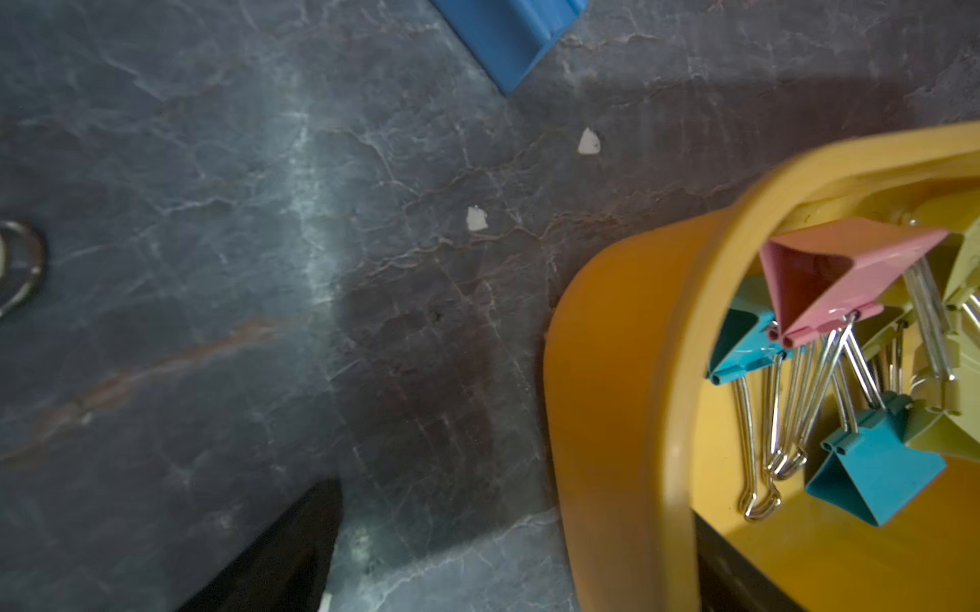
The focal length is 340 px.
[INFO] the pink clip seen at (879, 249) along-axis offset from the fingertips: 3 centimetres
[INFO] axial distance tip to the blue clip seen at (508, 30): 5 centimetres
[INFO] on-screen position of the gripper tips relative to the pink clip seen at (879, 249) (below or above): below
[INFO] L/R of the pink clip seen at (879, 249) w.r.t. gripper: right
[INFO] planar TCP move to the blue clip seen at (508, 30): right by 1 centimetre, up by 11 centimetres
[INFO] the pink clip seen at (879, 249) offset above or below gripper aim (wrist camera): up by 6 centimetres
